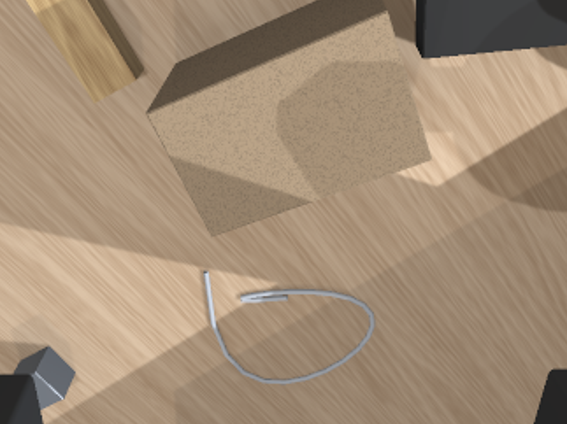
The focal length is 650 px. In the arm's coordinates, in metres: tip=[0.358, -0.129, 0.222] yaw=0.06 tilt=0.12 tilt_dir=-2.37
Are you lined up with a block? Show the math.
Block: pixel (85, 34)
Going straight down, the gripper lands at: (303, 65)
Offset right in the image ~ -0.110 m
Offset up in the image ~ -0.003 m
Image right, in the arm's axes = (cos(yaw), sin(yaw)) = (cos(0.06), sin(0.06)) = (0.998, 0.060)
Image up, in the arm's axes = (-sin(yaw), cos(yaw)) = (-0.060, 0.998)
Move = offset right * image right + offset up * image up = -0.110 * (0.998, 0.060) + (-0.003) * (-0.060, 0.998) = (-0.110, -0.010) m
Goal = tip + move = (0.358, -0.129) + (-0.110, -0.010) = (0.248, -0.139) m
Distance to move = sqrt((-0.110)**2 + (-0.010)**2) = 0.110 m
Lined up (within 0.02 m)? 0.110 >= 0.02, so no
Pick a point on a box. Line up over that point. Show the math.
Box: pixel (290, 111)
Going straight down, the gripper lands at: (303, 65)
Offset right in the image ~ -0.005 m
Offset up in the image ~ -0.020 m
Image right, in the arm's axes = (cos(yaw), sin(yaw)) = (cos(0.06), sin(0.06)) = (0.998, 0.060)
Image up, in the arm's axes = (-sin(yaw), cos(yaw)) = (-0.060, 0.998)
Move = offset right * image right + offset up * image up = -0.005 * (0.998, 0.060) + (-0.020) * (-0.060, 0.998) = (-0.004, -0.020) m
Goal = tip + move = (0.358, -0.129) + (-0.004, -0.020) = (0.354, -0.149) m
Distance to move = sqrt((-0.004)**2 + (-0.020)**2) = 0.02040 m
Lined up before the move (within 0.02 m)? 0.02040 >= 0.02, so no
